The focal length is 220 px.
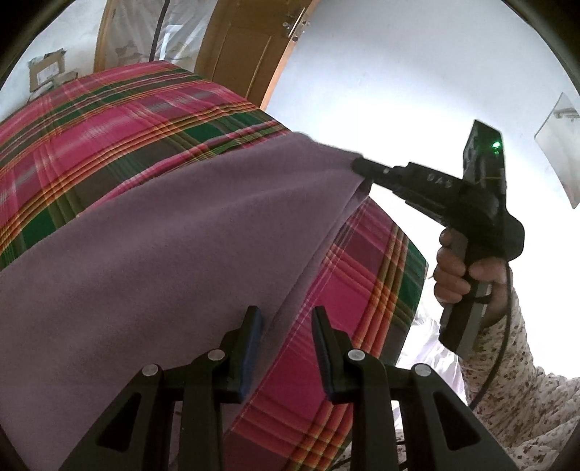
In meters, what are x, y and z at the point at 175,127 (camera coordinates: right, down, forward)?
(-0.128, -0.145, 0.202)

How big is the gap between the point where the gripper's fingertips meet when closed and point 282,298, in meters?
0.012

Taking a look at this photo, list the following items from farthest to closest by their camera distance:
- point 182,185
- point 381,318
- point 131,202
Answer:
point 381,318, point 182,185, point 131,202

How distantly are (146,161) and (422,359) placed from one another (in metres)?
0.627

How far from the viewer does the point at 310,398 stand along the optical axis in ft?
0.386

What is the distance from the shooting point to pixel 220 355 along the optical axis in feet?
0.255

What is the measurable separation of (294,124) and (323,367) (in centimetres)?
137.3

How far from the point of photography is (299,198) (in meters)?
0.180

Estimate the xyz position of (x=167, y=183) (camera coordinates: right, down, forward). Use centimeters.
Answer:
(-8.9, -5.3, 14.3)

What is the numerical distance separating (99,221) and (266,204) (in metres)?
0.128

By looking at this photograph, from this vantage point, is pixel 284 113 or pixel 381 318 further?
pixel 284 113

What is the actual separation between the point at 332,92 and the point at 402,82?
383 mm

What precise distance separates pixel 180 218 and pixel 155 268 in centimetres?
4.1

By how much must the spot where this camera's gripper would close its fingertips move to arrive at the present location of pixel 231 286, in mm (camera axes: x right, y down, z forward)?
(-34, -15, 2)

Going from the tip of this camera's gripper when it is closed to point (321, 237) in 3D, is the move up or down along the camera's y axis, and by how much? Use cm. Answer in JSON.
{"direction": "up", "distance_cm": 4.7}

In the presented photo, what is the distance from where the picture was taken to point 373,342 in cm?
15.7

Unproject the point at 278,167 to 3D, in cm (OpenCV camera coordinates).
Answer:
(-0.8, -8.0, 19.6)

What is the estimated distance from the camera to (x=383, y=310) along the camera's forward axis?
0.178m

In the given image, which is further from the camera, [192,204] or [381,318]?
[381,318]

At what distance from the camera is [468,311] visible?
0.479 ft

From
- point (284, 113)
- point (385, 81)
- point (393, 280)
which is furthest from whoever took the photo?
point (284, 113)

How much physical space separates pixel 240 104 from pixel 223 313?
0.318 m

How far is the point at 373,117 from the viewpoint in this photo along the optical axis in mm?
896

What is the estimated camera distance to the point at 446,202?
0.136 meters

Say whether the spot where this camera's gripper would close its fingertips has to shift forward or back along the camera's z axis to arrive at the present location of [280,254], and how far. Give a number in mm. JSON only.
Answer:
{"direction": "forward", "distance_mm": 24}

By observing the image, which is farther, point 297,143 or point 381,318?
point 297,143

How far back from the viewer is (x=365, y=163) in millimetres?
210
